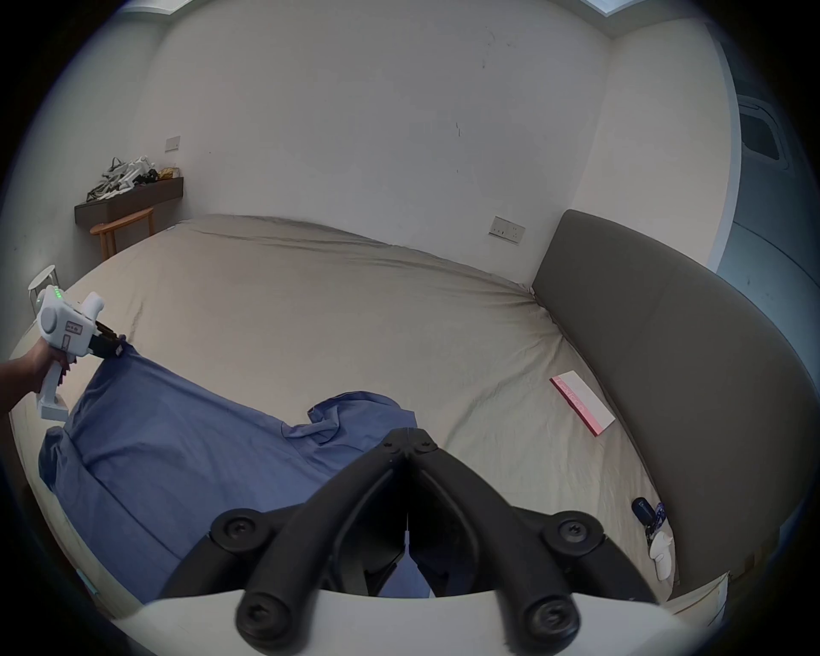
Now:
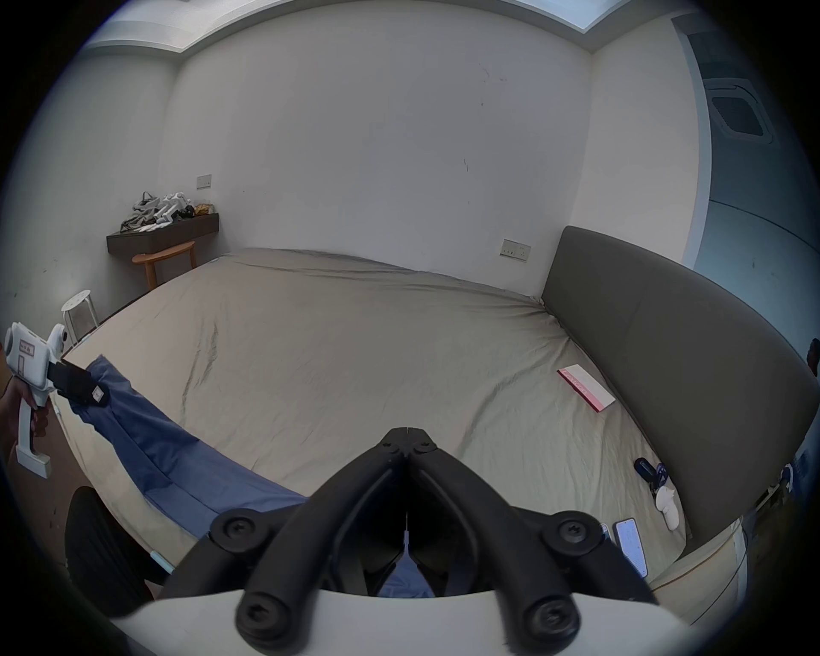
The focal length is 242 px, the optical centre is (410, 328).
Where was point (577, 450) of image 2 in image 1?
[570, 493]
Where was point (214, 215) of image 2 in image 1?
[179, 180]
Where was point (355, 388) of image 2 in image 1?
[274, 397]
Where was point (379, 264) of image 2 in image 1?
[347, 235]
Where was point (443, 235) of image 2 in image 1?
[424, 205]
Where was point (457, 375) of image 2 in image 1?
[420, 383]
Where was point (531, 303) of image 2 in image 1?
[520, 291]
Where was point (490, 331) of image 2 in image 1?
[470, 322]
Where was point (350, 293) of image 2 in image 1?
[303, 265]
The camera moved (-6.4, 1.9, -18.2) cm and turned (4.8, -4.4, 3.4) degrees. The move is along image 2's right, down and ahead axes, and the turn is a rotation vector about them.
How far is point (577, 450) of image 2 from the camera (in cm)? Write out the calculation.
In image 1: (570, 493)
Lens distortion: too large to triangulate
Depth ≈ 44.8 cm
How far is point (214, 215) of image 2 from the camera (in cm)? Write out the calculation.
In image 1: (179, 180)
Lens distortion: too large to triangulate
Depth ≈ 122.6 cm
